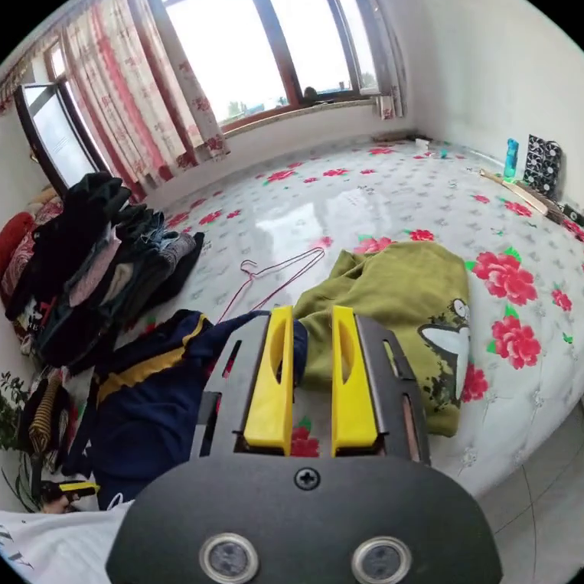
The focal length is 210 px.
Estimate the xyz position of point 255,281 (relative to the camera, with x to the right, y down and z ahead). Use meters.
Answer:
(-0.106, -0.032, 0.611)

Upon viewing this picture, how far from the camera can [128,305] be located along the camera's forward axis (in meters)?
0.63

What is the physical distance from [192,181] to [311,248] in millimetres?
1352

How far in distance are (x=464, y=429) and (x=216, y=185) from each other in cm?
183.8

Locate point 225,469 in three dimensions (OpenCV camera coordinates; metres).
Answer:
(-0.018, 0.045, 0.042)

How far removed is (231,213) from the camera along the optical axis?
1039 mm

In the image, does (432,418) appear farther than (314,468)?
Yes

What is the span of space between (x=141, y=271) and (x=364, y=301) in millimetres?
656

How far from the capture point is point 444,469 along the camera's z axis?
199 mm

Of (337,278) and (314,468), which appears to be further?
(337,278)

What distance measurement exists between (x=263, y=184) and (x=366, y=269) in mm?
1042

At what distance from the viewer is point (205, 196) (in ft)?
4.72

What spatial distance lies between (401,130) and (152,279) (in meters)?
2.00

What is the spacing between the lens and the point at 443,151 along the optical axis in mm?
1066

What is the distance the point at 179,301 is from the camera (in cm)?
65.9

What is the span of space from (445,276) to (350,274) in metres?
0.21

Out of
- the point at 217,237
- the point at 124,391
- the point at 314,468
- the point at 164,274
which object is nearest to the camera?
the point at 314,468

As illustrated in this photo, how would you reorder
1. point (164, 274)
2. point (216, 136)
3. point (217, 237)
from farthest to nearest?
point (216, 136)
point (217, 237)
point (164, 274)

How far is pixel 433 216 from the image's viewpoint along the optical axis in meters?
0.61

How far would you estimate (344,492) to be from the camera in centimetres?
3.6

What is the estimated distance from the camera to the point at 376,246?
22.79 inches

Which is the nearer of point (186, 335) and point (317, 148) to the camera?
point (186, 335)

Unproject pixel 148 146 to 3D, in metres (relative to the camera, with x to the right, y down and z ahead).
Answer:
(-1.028, -1.062, 1.155)
